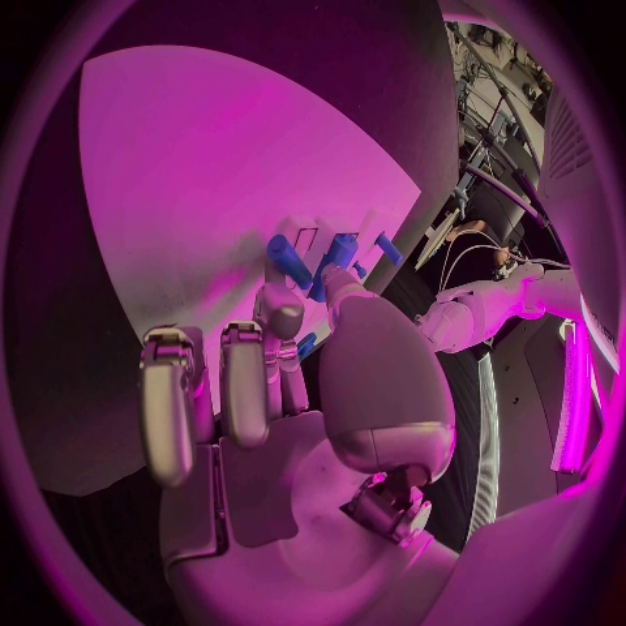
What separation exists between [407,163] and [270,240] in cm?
19.4

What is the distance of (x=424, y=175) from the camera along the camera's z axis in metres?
0.224

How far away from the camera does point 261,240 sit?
11.1 centimetres

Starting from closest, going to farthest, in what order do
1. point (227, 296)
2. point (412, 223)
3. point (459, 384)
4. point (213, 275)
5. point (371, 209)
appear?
point (213, 275)
point (227, 296)
point (371, 209)
point (412, 223)
point (459, 384)

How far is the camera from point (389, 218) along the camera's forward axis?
0.225 meters

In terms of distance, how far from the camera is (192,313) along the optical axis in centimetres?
10.6

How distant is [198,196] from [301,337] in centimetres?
28.0

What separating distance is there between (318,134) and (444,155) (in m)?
0.319

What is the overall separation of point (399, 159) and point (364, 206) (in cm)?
6.6

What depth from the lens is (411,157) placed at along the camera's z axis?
0.536 ft

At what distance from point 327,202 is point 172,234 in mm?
110

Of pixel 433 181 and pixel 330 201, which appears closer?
pixel 330 201

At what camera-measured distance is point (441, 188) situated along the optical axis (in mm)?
340

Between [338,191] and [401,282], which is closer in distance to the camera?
[338,191]

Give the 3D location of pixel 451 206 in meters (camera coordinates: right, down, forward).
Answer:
(1.275, -0.754, 1.140)

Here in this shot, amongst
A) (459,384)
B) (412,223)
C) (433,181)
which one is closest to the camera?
(433,181)

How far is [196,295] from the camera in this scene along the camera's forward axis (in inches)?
3.93

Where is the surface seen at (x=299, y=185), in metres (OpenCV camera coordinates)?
(-0.006, -0.065, 0.101)

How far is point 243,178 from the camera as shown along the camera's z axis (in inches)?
2.96

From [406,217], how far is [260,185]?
0.323 m

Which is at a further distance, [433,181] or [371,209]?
[433,181]

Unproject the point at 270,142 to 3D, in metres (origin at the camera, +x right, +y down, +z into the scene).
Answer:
(-0.019, -0.068, 0.071)

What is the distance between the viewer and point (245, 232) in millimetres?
99
